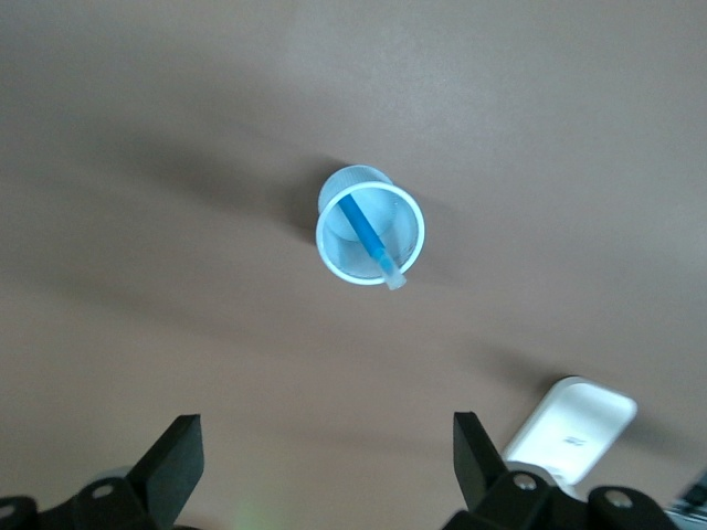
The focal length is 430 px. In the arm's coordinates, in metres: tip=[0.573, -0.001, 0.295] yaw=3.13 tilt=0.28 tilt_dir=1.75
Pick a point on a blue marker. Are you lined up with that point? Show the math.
Blue marker: at (368, 235)
Where the gripper would land: (325, 245)
Offset right in the image ~ 0.037 m
Offset up in the image ~ -0.001 m
Image right, in the arm's axes = (cos(yaw), sin(yaw)) = (cos(3.13), sin(3.13)) = (-1.000, 0.012)
Image up, in the arm's axes = (-sin(yaw), cos(yaw)) = (-0.012, -1.000)
Move = offset right * image right + offset up * image up = 0.037 * (-1.000, 0.012) + (-0.001) * (-0.012, -1.000) = (-0.037, 0.001) m
Target = tip + move = (0.573, -0.001) + (-0.037, 0.001) = (0.536, 0.000) m
Length of the move = sqrt((-0.037)**2 + 0.001**2) = 0.037 m
Lined up (within 0.02 m)? 0.037 >= 0.02, so no
